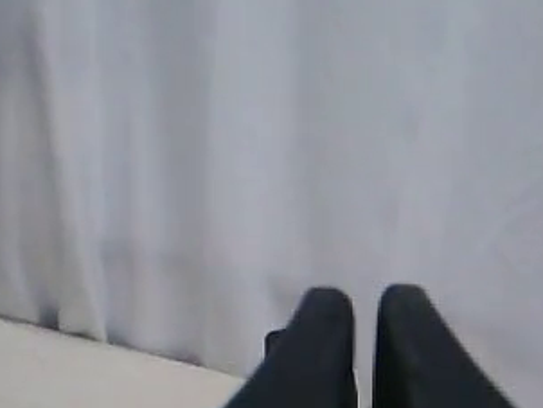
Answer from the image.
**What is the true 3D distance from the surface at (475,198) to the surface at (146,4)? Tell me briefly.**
The distance is about 0.345 m.

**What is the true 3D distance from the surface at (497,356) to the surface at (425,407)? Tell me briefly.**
The distance is about 0.765 m.

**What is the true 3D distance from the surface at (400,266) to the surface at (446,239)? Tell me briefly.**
The distance is about 0.056 m.

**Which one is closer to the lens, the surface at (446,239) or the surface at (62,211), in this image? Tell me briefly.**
The surface at (446,239) is closer to the camera.

